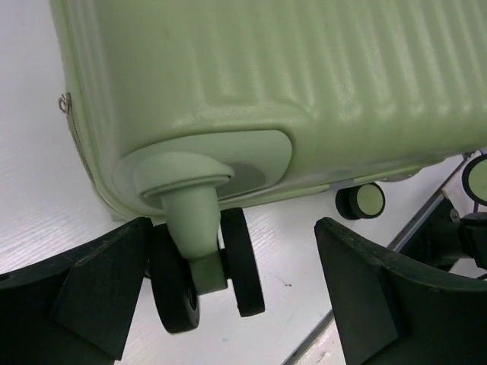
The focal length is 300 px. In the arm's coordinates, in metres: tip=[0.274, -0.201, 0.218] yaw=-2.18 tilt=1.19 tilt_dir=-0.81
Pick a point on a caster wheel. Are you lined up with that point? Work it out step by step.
Caster wheel: at (173, 288)
Going straight down, the gripper lands at: (234, 219)
Gap right in the picture ≈ -0.030 m
Gap up in the picture ≈ -0.032 m
Picture right, in the arm's axes = (cos(yaw), sin(yaw)) = (cos(-2.18), sin(-2.18)) = (-0.572, -0.820)
Picture up, in the arm's axes = (-sin(yaw), cos(yaw)) = (0.820, -0.572)
Move = gap right × picture right + gap up × picture up = -0.030 × (-0.572, -0.820) + (-0.032) × (0.820, -0.572) = (-0.009, 0.043) m
New position = tip + move = (0.274, -0.201) + (-0.009, 0.043) = (0.265, -0.158) m
Distance to move = √((-0.009)² + 0.043²) = 0.044 m
Lined up (within 0.02 m)? 0.044 ≥ 0.02, so no
